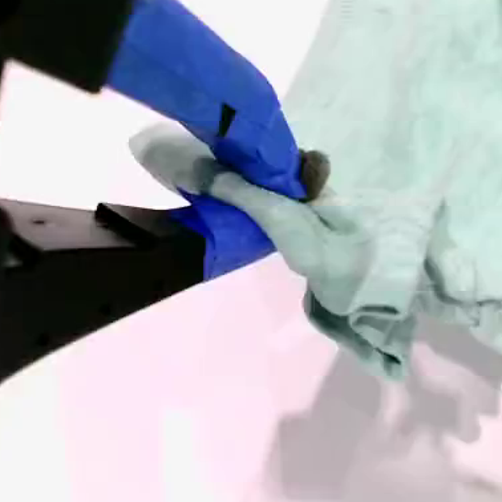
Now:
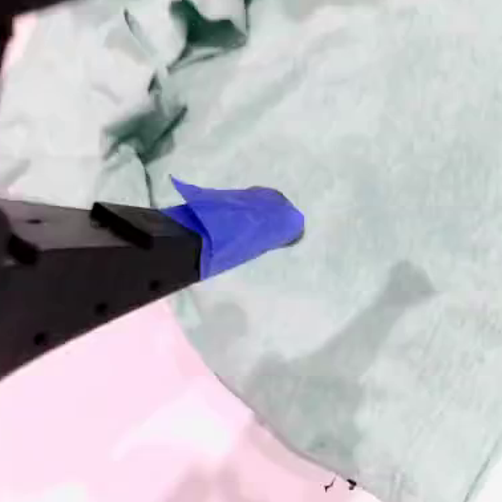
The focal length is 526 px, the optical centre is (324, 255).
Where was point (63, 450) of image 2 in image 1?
out of view
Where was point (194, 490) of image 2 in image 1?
out of view
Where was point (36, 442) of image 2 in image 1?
out of view
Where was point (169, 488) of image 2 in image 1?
out of view
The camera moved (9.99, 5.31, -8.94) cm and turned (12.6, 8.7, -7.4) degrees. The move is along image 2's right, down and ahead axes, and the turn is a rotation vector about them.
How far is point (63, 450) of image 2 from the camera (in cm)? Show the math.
In image 1: out of view, so can't triangulate
Estimated depth ≈ 15.8 cm
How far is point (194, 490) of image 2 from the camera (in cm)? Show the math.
In image 1: out of view, so can't triangulate
Estimated depth ≈ 13.8 cm
